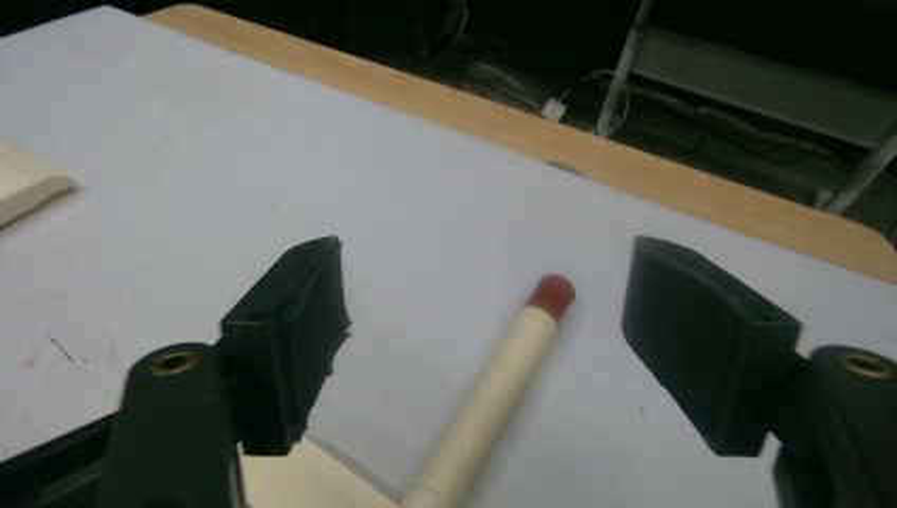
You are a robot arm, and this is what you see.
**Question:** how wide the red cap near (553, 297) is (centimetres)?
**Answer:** 1.8 cm.

